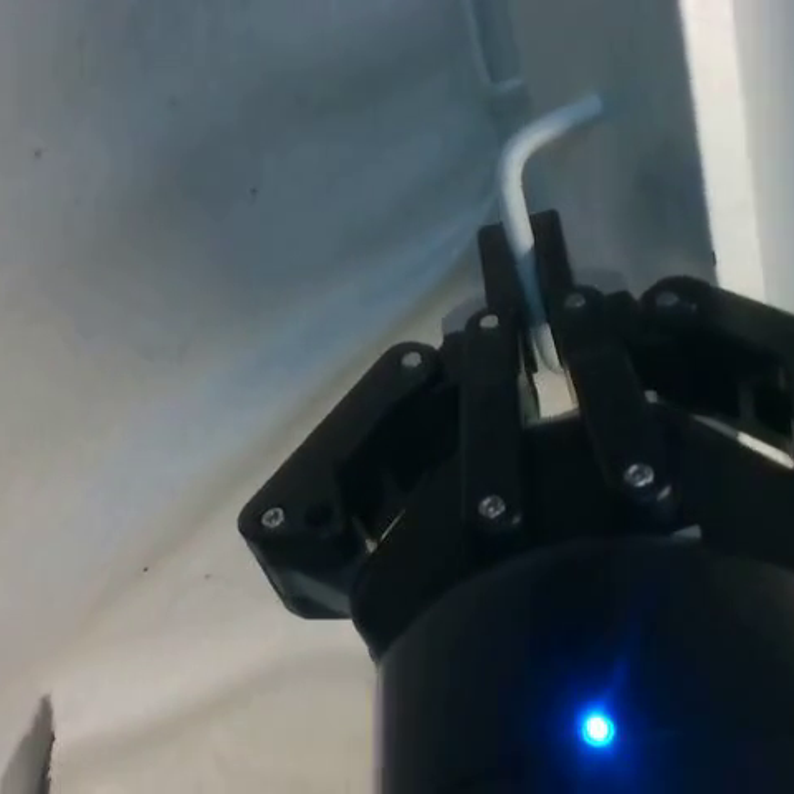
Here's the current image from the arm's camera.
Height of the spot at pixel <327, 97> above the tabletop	0 mm
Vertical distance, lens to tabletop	475 mm
